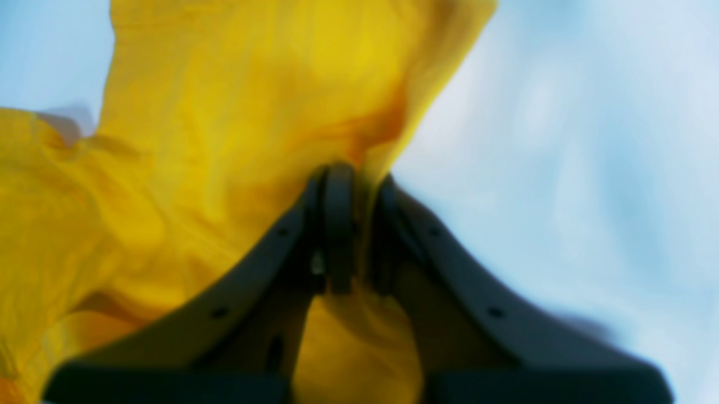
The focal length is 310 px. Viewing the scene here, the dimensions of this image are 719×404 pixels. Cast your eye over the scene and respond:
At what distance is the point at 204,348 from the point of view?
49 mm

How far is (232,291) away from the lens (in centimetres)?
6.4

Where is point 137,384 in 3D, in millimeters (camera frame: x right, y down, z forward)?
(-27, 22, 37)

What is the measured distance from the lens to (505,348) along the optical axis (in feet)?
0.160

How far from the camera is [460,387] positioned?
36 mm

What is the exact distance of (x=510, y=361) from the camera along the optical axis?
0.048 meters

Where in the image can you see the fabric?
(253,113)

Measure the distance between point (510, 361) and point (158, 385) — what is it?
0.049 m

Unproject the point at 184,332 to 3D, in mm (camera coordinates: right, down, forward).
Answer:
(-30, 22, 52)

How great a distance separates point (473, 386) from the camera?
0.119 ft

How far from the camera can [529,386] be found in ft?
0.120

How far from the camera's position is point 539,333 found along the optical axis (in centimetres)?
5.2
